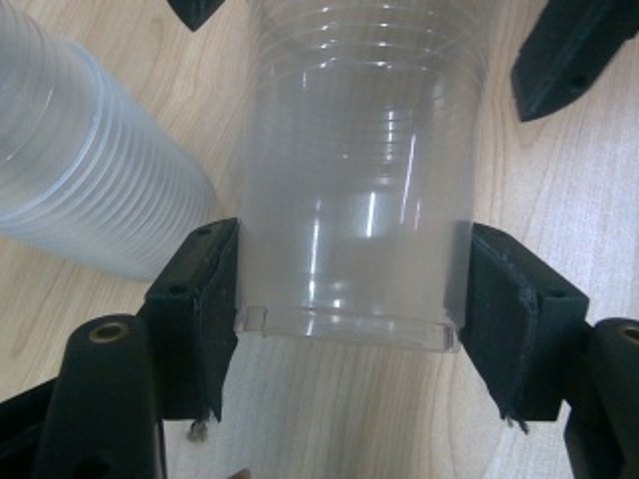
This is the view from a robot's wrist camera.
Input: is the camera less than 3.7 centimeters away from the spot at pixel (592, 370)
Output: Nope
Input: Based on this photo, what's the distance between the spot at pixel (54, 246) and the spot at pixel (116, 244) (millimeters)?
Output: 21 millimeters
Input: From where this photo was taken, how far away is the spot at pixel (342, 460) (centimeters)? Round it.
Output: 17 centimeters
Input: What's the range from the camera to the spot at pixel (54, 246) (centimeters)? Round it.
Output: 15 centimeters
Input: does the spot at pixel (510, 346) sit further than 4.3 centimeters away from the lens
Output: Yep
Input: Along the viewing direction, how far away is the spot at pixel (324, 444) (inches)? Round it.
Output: 7 inches
